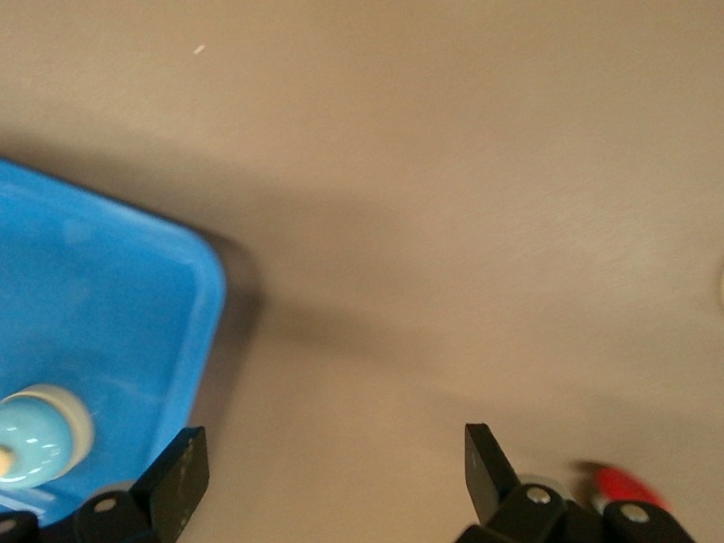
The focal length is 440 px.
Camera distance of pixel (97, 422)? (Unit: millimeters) 296 millimeters
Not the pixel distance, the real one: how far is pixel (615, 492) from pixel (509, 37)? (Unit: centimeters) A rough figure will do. 27 centimeters
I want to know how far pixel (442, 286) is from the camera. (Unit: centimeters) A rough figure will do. 27 centimeters
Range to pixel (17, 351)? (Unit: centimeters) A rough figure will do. 29 centimeters
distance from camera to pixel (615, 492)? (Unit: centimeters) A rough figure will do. 26 centimeters
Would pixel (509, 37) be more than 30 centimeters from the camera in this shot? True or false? false
